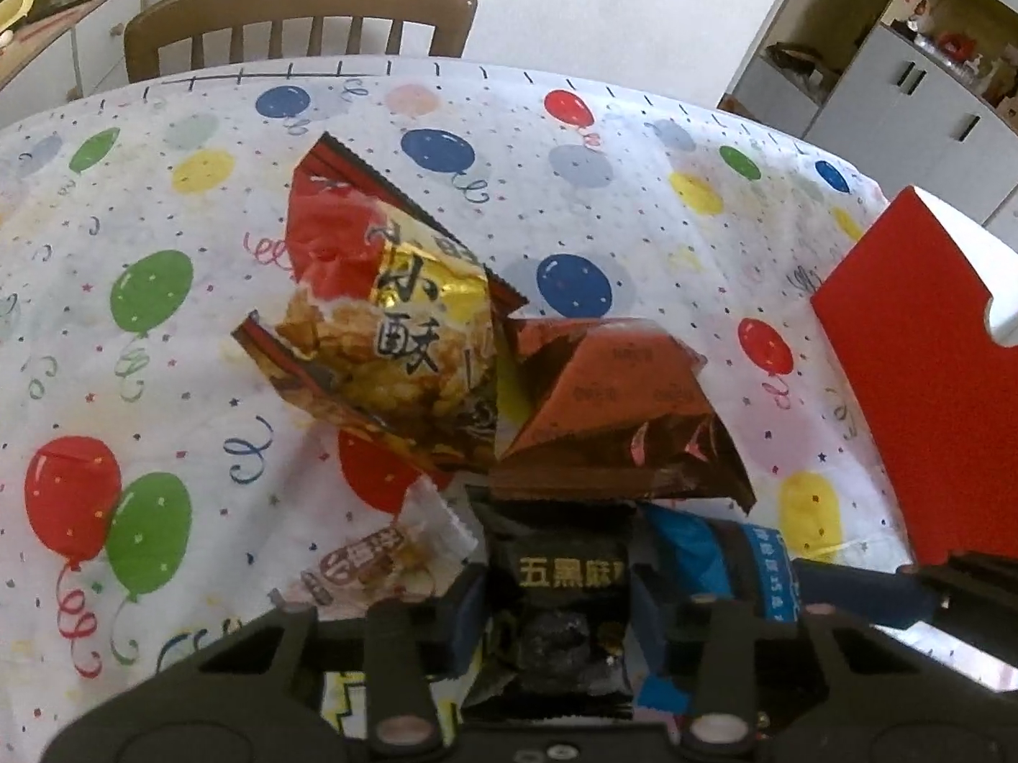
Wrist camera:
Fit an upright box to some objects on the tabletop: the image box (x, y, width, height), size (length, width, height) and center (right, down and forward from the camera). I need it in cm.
- brown snack packet: [235, 134, 289, 337]; [9.1, 8.6, 6.3]; [-4.1, -2.3, 17.6] cm
- brown snack packet: [490, 319, 265, 192]; [7.4, 5.6, 5.6]; [3.2, 1.8, 17.0] cm

